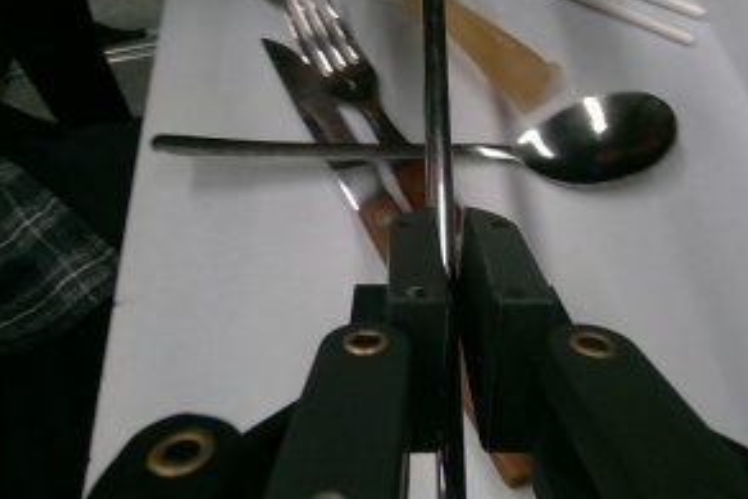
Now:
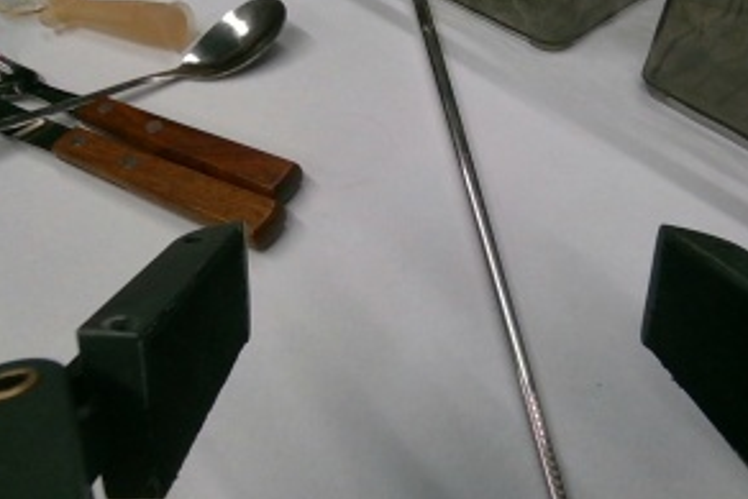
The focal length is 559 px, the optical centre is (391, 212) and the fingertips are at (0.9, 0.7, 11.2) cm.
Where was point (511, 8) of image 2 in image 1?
out of view
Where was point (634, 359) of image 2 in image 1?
out of view
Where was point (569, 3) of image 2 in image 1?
out of view
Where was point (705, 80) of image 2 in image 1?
out of view
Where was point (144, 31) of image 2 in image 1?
[498, 73]
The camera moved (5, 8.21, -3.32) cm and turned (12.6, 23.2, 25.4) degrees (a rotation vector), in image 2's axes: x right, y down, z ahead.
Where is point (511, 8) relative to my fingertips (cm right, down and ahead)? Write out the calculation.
Same point in image 1: out of view, so can't triangulate
Estimated depth: about 22.8 cm
Right of the camera = (x - centre x) * depth / focal length = (511 - 391) * 22.8 / 559 = 4.9 cm
Down from the camera = (y - centre y) * depth / focal length = (8 - 212) * 22.8 / 559 = -8.3 cm
Offset = (right, down, depth) - fingertips = (4.9, -8.3, 22.8) - (0.9, 0.7, 11.2) = (4.0, -9.0, 11.6) cm
Between the fingers? no
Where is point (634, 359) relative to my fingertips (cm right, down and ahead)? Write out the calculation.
Same point in image 1: out of view, so can't triangulate
Estimated depth: about 14.0 cm
Right of the camera = (x - centre x) * depth / focal length = (634 - 391) * 14.0 / 559 = 6.1 cm
Down from the camera = (y - centre y) * depth / focal length = (359 - 212) * 14.0 / 559 = 3.7 cm
Offset = (right, down, depth) - fingertips = (6.1, 3.7, 14.0) - (0.9, 0.7, 11.2) = (5.2, 3.0, 2.8) cm
Between the fingers? no
